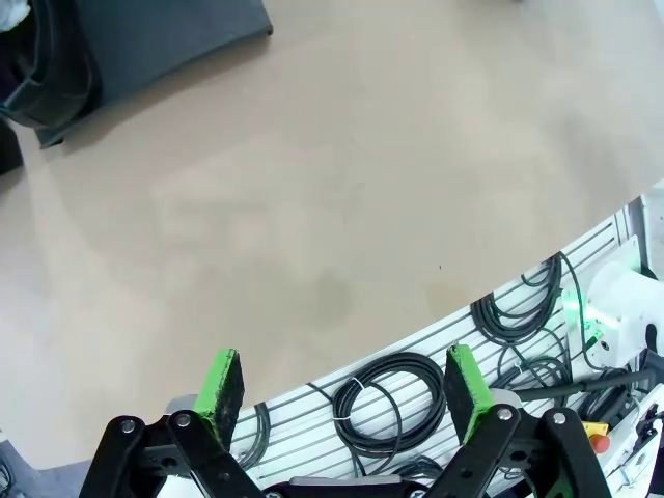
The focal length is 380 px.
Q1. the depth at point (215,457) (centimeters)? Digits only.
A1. 7.8

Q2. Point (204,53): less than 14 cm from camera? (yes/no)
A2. No.

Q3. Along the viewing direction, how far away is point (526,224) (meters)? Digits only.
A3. 0.371

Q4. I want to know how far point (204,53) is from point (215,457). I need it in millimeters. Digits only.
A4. 269

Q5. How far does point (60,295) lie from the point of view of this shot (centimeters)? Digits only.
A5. 31.1

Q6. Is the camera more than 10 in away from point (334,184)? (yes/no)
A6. Yes.

